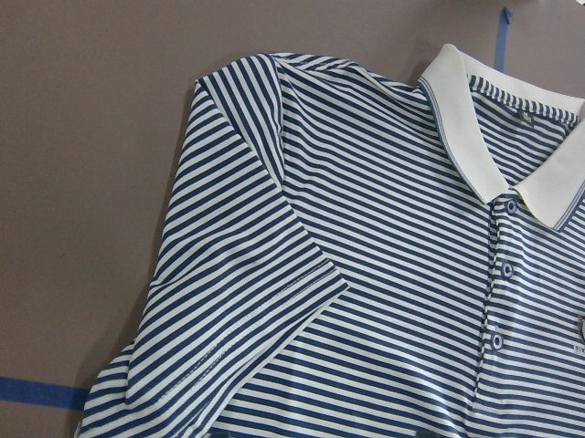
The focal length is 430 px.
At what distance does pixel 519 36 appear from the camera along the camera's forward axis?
1.197 ft

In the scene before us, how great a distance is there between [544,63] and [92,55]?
14.22 inches

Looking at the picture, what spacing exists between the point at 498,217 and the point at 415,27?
0.158 metres

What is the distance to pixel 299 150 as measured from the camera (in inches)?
10.41

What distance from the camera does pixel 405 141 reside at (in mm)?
296

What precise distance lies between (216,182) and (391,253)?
0.397 ft

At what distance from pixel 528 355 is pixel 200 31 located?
31.0 cm

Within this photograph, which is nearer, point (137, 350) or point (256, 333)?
point (137, 350)

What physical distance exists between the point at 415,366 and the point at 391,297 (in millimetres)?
44

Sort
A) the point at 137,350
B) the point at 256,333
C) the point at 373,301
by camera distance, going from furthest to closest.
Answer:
the point at 373,301 → the point at 256,333 → the point at 137,350

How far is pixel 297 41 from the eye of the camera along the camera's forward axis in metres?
0.287

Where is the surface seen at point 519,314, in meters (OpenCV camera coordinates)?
(0.161, 0.066, 0.302)

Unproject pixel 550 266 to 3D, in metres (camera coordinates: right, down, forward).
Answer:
(0.198, 0.035, 0.326)

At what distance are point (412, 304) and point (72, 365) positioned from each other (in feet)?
0.650

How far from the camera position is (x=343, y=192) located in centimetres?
27.2

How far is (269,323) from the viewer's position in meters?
0.236

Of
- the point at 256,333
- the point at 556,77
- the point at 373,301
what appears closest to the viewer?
the point at 256,333

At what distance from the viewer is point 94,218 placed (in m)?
0.223

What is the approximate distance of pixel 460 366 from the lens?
10.94 inches

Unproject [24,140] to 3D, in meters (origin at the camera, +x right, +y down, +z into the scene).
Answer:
(-0.138, -0.041, 0.217)

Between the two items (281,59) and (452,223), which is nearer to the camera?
(281,59)

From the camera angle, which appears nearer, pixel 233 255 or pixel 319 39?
pixel 233 255

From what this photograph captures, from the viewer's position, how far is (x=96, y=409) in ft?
0.655
